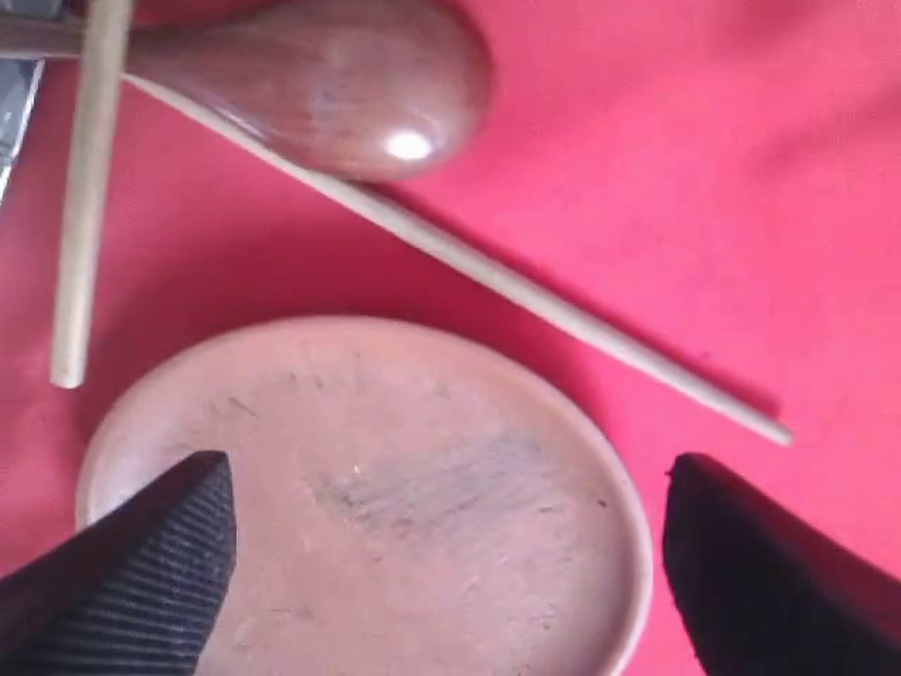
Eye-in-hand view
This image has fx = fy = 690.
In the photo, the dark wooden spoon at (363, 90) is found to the left of the gripper.
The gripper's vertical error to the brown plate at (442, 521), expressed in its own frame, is 42 millimetres down.
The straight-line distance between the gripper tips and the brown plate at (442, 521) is 64 millimetres.
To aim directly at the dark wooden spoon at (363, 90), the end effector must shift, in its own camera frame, up.
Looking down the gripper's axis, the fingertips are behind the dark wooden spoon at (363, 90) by 35 millimetres.
